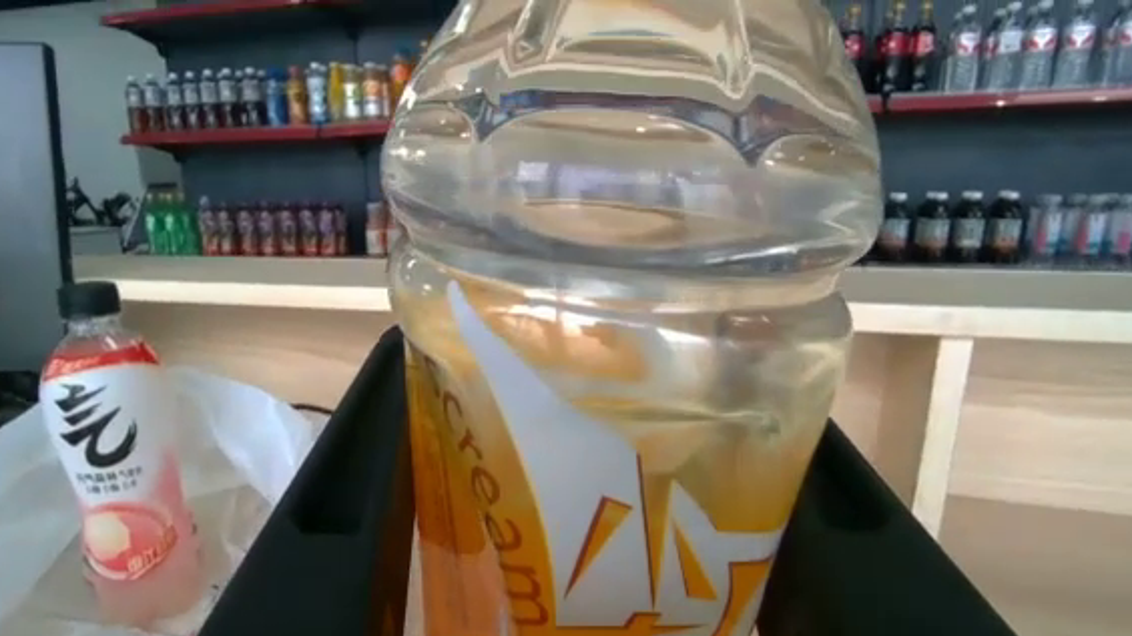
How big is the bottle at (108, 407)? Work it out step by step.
Actual size ≈ 20.9 cm
Endpoints: (74, 283), (167, 616)
Size in the image = sqrt((167 - 74)^2 + (616 - 283)^2) = 346 px
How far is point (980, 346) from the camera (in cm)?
46.2
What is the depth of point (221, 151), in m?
2.068
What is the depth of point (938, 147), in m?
1.628
